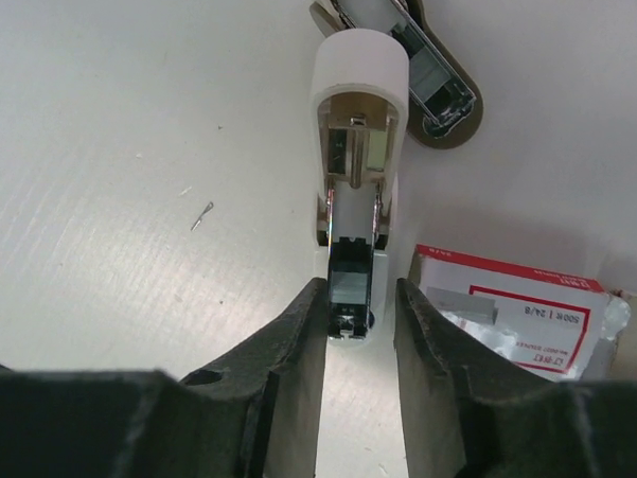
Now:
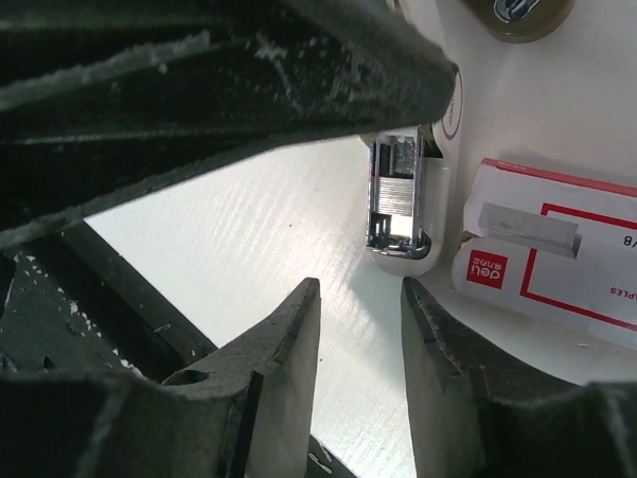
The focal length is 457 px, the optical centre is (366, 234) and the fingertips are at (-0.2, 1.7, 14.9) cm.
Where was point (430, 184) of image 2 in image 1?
[376, 275]
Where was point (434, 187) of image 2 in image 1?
[378, 276]
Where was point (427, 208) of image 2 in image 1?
[373, 294]
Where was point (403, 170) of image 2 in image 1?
[354, 265]
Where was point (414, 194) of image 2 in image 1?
[370, 281]
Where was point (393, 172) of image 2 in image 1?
[346, 267]
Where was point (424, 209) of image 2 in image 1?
[372, 295]
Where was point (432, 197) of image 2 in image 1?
[377, 285]
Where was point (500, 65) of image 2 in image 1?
[422, 164]
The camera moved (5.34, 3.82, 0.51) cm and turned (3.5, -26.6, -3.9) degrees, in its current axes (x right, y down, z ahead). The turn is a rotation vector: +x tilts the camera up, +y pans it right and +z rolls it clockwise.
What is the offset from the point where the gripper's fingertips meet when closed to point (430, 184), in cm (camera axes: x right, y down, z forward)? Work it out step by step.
In image 1: (376, 275)
Lens distortion: small
Without the rotation = (376, 275) rotated by (-3.5, 26.6, 3.9) degrees = (604, 320)
Disparity in x = 604 - 430 = 174 px
Pixels from centre = 604 - 366 = 238 px
Depth = (focal length * move right - pixels from centre * move ahead) / disparity = (457 * 5.34 - 238 * 0.51) / 174 = (2440.38 - 121.38) / 174 = 2319 / 174 = 13.3 cm
Right of the camera = (x - centre x) * depth / focal length = (430 - 366) * 13.3 / 457 = 1.9 cm
Down from the camera = (y - centre y) * depth / focal length = (184 - 234) * 13.3 / 457 = -1.5 cm
Offset = (right, down, depth) - fingertips = (1.9, -1.5, 13.3) - (-0.2, 1.7, 14.9) = (2.1, -3.2, -1.6) cm
If I closed now, would that point be between the fingertips? no
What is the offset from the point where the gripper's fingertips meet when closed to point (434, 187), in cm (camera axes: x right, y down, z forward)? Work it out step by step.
In image 1: (378, 276)
Lens distortion: small
Without the rotation = (378, 276) rotated by (-3.5, 26.6, 3.9) degrees = (606, 321)
Disparity in x = 606 - 434 = 172 px
Pixels from centre = 606 - 366 = 240 px
Depth = (focal length * move right - pixels from centre * move ahead) / disparity = (457 * 5.34 - 240 * 0.51) / 172 = (2440.38 - 122.4) / 172 = 2317.98 / 172 = 13.5 cm
Right of the camera = (x - centre x) * depth / focal length = (434 - 366) * 13.5 / 457 = 2.0 cm
Down from the camera = (y - centre y) * depth / focal length = (187 - 234) * 13.5 / 457 = -1.4 cm
Offset = (right, down, depth) - fingertips = (2.0, -1.4, 13.5) - (-0.2, 1.7, 14.9) = (2.2, -3.1, -1.4) cm
If I closed now, would that point be between the fingertips? no
